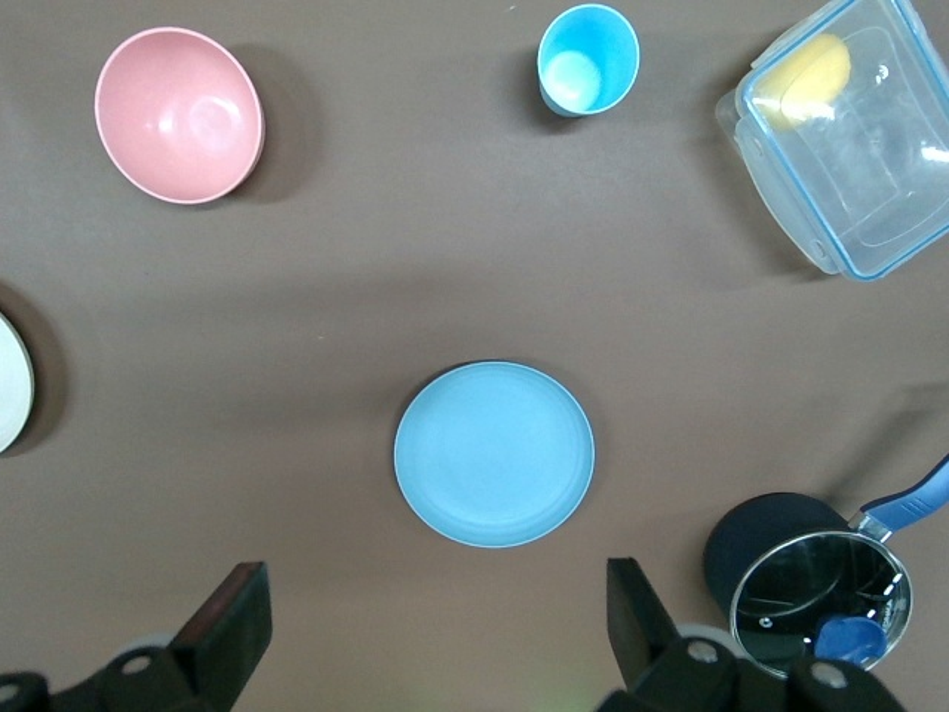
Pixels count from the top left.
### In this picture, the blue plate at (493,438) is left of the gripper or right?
Right.

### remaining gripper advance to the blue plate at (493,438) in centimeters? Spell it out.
Forty-one centimetres.

